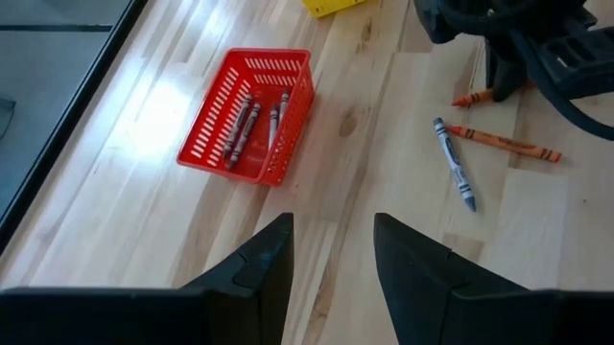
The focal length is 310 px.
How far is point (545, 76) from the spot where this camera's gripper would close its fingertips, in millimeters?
188

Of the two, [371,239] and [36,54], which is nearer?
[371,239]

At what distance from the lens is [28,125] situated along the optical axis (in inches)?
89.89

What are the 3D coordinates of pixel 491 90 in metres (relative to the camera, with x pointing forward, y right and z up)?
(0.292, 0.173, 0.080)

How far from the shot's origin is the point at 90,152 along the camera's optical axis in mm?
485

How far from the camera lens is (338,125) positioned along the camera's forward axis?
347 millimetres

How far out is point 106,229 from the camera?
41.3 centimetres

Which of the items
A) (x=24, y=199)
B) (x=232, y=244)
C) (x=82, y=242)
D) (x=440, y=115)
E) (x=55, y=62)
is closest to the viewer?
(x=440, y=115)

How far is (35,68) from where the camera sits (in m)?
2.581

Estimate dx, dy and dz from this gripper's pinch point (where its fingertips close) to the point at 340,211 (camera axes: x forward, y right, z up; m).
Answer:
(0.201, 0.021, -0.017)

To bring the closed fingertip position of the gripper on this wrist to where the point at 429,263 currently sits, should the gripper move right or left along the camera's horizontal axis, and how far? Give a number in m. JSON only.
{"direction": "right", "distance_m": 0.017}

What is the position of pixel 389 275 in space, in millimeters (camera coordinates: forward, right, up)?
(89, 23, -29)

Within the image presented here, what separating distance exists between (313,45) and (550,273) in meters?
0.347

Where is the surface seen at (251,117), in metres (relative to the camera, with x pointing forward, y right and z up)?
(0.382, -0.070, 0.071)

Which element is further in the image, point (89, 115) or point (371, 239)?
point (89, 115)

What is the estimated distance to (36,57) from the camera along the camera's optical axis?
104.05 inches

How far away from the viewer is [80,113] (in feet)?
1.741

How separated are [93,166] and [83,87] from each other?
6.42 inches

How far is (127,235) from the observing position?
0.397 metres

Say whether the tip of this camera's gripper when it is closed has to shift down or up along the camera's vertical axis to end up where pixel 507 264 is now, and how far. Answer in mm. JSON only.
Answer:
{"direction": "down", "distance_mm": 53}

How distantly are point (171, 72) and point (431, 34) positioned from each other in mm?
407

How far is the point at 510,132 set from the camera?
281 millimetres

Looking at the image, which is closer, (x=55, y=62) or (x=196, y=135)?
(x=196, y=135)

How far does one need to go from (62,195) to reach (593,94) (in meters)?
0.627

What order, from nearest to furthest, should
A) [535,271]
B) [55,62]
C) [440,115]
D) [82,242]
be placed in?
[535,271] < [440,115] < [82,242] < [55,62]

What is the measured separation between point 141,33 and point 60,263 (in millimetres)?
406

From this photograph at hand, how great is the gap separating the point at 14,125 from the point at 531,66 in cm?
322.8
